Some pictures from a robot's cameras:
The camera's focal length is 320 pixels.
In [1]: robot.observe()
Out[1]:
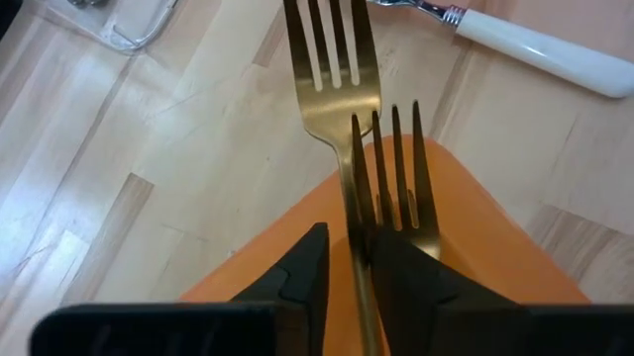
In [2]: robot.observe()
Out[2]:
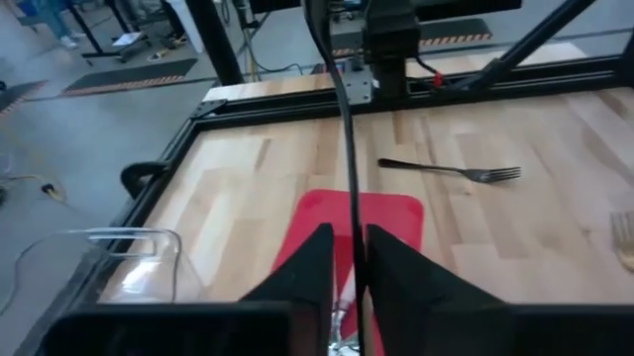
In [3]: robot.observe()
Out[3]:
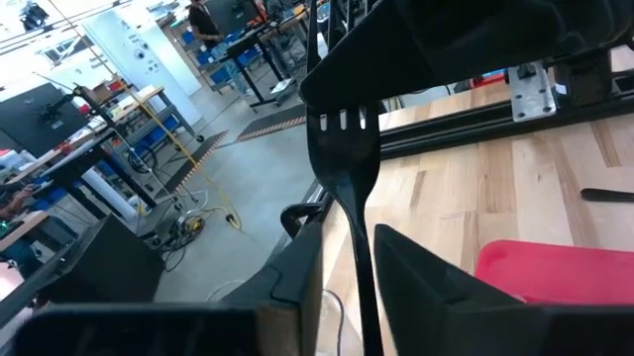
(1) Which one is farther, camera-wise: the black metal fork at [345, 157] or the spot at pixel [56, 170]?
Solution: spot at pixel [56, 170]
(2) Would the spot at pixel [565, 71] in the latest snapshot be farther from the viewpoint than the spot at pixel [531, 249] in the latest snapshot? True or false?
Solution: True.
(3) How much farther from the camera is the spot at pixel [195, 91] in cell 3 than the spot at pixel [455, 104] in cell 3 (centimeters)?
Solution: 494.7
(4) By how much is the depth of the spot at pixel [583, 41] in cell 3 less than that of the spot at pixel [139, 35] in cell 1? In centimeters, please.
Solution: 14.7
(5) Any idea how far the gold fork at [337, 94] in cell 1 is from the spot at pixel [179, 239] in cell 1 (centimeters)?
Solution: 13.6
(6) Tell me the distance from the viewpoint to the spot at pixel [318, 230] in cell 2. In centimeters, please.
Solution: 9.9
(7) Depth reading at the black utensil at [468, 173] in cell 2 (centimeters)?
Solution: 41.2
